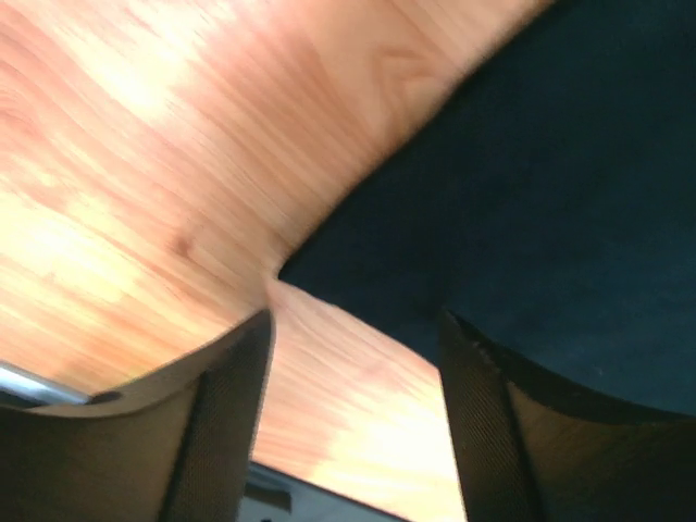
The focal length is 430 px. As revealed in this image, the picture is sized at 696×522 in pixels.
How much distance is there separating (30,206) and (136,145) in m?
0.038

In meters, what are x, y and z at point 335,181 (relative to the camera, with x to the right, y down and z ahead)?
(-0.006, -0.024, 0.122)

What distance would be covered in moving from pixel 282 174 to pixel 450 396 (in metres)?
0.083

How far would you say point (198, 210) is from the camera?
0.124 meters

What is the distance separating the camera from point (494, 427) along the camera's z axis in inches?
3.53

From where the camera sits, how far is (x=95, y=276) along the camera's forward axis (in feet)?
0.441

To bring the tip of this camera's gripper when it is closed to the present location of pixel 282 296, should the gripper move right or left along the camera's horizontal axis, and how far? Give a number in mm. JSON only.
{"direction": "left", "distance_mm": 24}

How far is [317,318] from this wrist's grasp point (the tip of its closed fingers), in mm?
13

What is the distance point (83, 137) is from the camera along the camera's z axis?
109mm

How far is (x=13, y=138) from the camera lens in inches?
4.23

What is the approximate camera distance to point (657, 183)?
5.10 inches

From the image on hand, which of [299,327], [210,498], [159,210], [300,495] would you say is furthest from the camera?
[300,495]

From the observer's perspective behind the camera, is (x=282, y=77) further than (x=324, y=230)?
No

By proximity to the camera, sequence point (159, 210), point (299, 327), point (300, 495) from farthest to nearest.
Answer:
point (300, 495) > point (299, 327) > point (159, 210)

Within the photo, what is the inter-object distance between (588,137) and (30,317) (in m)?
0.185

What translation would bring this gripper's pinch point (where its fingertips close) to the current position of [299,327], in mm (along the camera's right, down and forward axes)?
(-19, 3, 6)

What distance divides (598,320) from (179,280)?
155 mm

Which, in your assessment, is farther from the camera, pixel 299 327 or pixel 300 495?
pixel 300 495

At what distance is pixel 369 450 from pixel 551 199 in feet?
0.481

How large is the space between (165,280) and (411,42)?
10.2 centimetres

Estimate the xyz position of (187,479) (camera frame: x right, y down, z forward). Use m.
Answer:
(-0.031, 0.040, 0.078)

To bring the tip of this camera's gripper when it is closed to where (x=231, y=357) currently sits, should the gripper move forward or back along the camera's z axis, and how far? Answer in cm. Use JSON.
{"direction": "back", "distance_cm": 4.7}

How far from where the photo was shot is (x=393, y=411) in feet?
0.624

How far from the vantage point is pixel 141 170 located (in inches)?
4.54

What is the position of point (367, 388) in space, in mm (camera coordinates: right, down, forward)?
(5, 53, 179)

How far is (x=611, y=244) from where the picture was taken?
142 millimetres

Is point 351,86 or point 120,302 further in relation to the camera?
point 120,302
